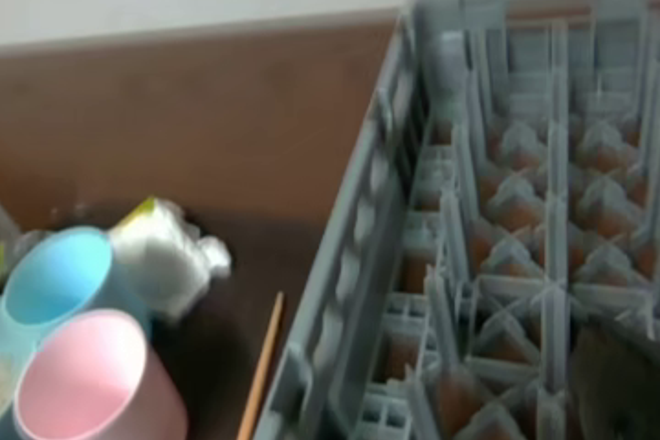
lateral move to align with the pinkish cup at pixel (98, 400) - Left 98 millimeters.
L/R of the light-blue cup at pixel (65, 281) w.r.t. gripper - Left.
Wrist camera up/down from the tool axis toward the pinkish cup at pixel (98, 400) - Down.
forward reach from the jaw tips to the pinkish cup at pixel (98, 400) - 174 millimeters.
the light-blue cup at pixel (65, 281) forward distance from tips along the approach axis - 258 millimeters.
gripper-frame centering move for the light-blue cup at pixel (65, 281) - Left 141 millimeters / down 177 millimeters.
